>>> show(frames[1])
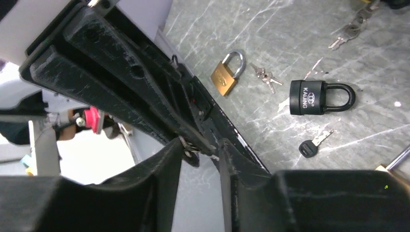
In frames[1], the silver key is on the right.
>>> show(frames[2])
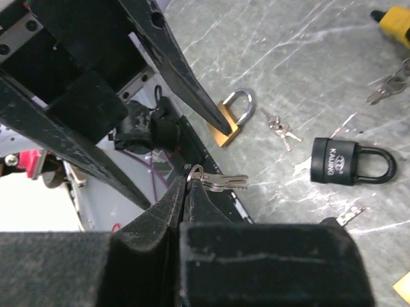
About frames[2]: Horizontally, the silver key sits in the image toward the right.
